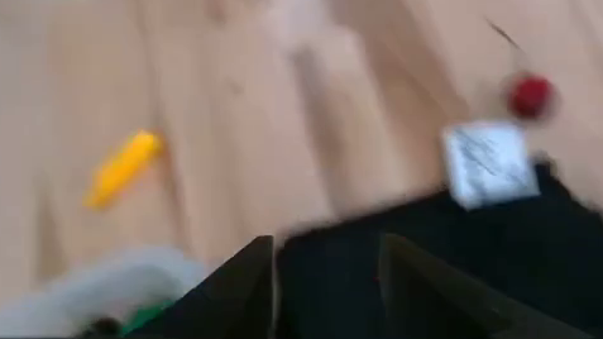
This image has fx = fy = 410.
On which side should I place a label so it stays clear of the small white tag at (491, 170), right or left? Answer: left
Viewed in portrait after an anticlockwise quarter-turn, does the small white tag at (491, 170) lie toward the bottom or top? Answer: top
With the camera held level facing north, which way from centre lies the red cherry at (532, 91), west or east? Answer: east
